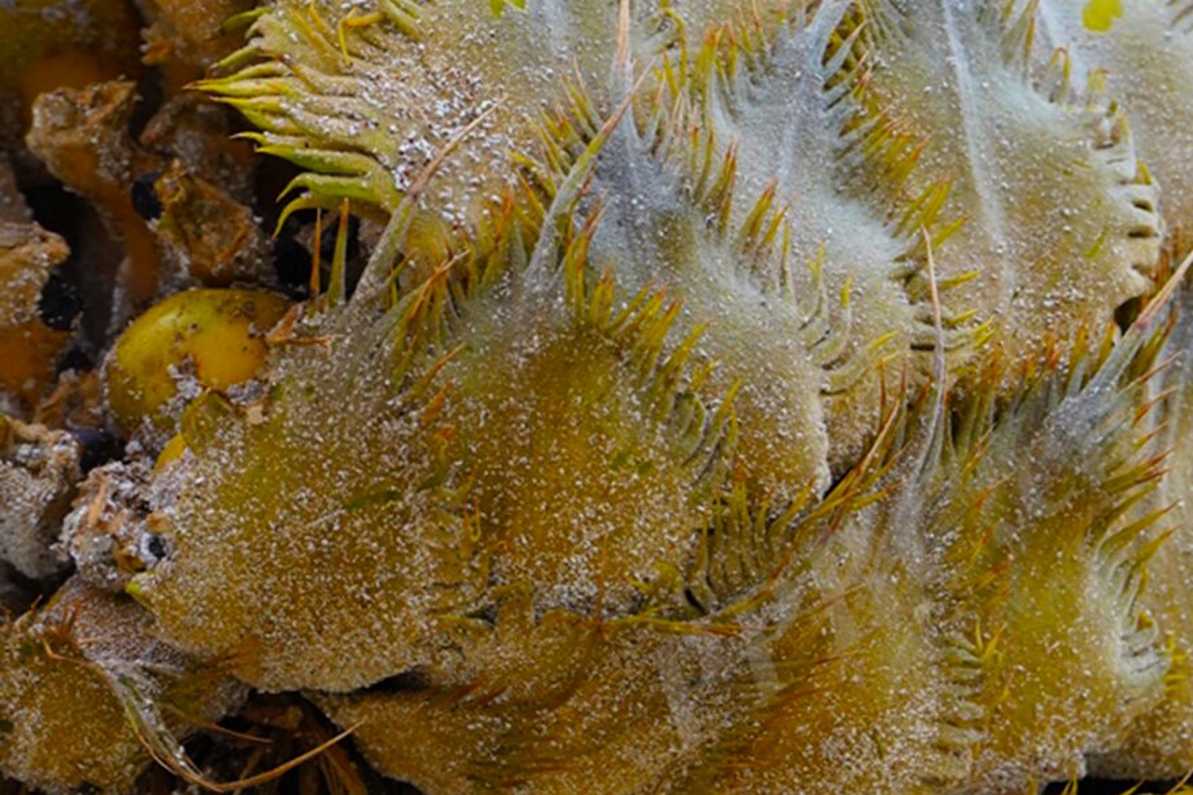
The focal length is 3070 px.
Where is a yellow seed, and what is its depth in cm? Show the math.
Location: (191, 347)
Edges: (107, 394), (282, 297)
Size in pixels = √((282 − 107)² + (394 − 297)²) = 200 px
Physical size ≈ 2.6 cm
Distance from the camera = focal length × physical size / size in pixels = 3070 × 2.6 / 200 = 39.9 cm
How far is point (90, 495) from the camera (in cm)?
39.5
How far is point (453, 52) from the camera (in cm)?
39.1
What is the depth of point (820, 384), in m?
0.396
